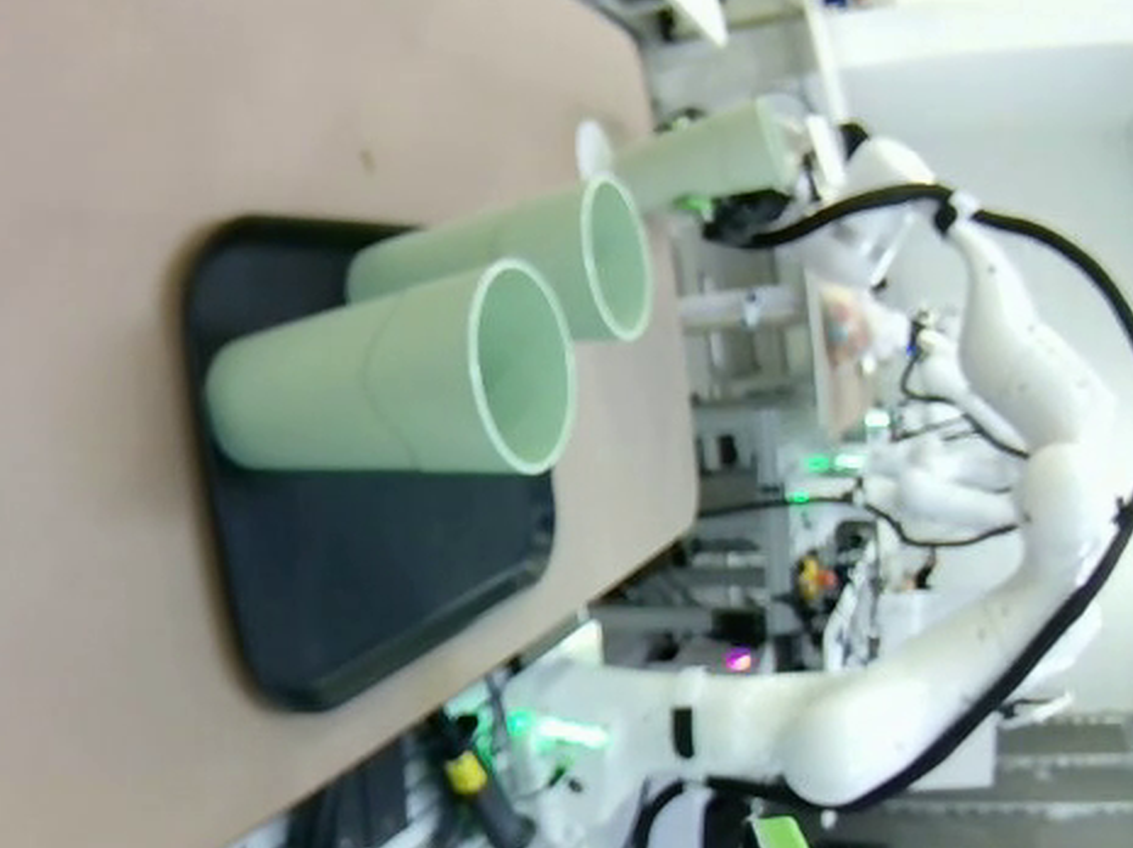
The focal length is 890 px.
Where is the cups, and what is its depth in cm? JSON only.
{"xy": [393, 383], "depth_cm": 34.0}
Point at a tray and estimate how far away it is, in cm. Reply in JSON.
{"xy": [366, 556], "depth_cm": 51.5}
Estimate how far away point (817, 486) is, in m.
2.159
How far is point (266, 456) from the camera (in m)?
0.414
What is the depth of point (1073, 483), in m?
0.678
